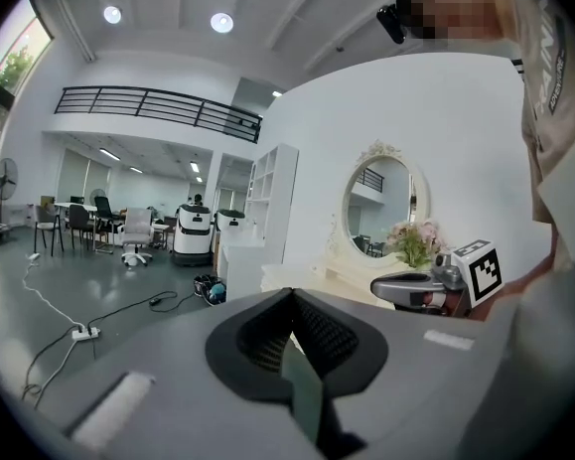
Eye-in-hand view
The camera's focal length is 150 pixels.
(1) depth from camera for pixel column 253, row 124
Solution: 317 centimeters.
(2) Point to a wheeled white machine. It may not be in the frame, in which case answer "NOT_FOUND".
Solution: column 194, row 230
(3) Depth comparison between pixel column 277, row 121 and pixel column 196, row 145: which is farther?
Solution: Pixel column 196, row 145.
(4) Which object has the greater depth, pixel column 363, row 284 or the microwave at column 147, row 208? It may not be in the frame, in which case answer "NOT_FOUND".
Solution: NOT_FOUND
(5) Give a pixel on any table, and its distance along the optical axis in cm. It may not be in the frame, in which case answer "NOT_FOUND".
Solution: column 318, row 270, 93 centimeters
